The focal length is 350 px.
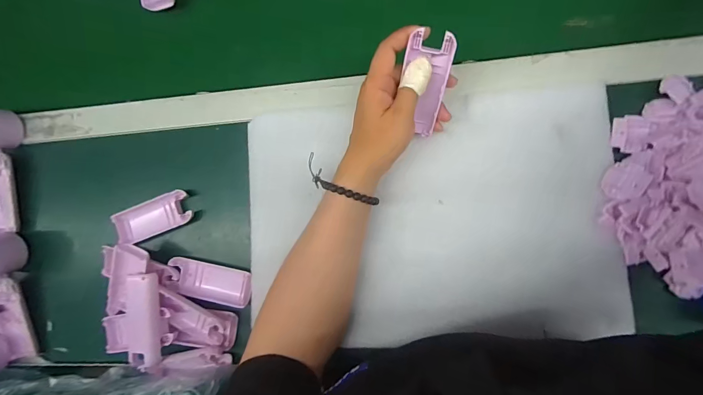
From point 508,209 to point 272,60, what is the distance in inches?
15.98

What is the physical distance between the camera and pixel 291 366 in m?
0.331

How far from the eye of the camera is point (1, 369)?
0.450 metres

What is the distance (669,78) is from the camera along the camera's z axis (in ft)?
1.175

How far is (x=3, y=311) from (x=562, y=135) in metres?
0.725

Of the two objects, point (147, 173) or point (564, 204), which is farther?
point (147, 173)

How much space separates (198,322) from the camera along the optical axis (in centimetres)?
42.4

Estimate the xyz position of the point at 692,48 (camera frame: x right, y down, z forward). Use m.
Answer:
(0.356, -0.156, 0.364)

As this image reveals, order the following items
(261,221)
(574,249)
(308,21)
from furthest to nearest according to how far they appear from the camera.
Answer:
(308,21) > (261,221) > (574,249)

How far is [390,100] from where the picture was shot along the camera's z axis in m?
0.328

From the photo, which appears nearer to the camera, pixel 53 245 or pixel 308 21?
pixel 53 245

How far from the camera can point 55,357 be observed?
1.526 ft

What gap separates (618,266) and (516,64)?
0.238 m

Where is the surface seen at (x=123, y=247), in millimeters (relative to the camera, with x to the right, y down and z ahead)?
(-269, 59, 410)

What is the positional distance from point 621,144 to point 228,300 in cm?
47.6

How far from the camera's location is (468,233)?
0.387 metres

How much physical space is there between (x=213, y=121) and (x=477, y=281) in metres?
0.368

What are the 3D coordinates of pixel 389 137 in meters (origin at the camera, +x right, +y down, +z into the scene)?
(0.036, -0.057, 0.328)

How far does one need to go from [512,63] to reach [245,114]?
1.037ft

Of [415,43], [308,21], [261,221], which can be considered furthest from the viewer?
[308,21]

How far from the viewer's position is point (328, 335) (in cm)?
34.9

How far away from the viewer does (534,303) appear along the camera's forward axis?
1.215 ft

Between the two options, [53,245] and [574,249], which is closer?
[574,249]
